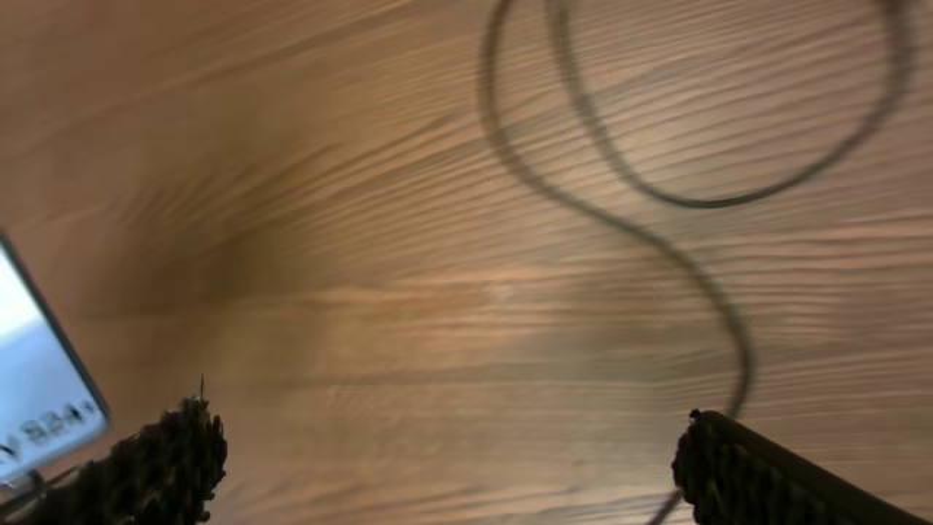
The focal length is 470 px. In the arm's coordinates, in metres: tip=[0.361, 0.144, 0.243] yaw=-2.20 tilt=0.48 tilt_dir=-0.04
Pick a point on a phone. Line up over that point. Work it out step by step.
Phone: pixel (53, 409)
Where the gripper would land: (564, 298)
Offset right in the image ≈ -0.205 m
Offset up in the image ≈ -0.035 m
Image right, in the arm's axes = (cos(yaw), sin(yaw)) = (cos(-2.20), sin(-2.20)) = (-0.589, -0.808)
Image up, in the arm's axes = (-sin(yaw), cos(yaw)) = (0.808, -0.589)
Move = offset right · image right + offset up · image up = -0.205 · (-0.589, -0.808) + (-0.035) · (0.808, -0.589) = (0.092, 0.186) m
New position = tip + move = (0.361, 0.144) + (0.092, 0.186) = (0.453, 0.330) m
Distance to move = √(0.092² + 0.186²) = 0.208 m
Lined up before moving (within 0.02 m)? 0.208 ≥ 0.02, so no
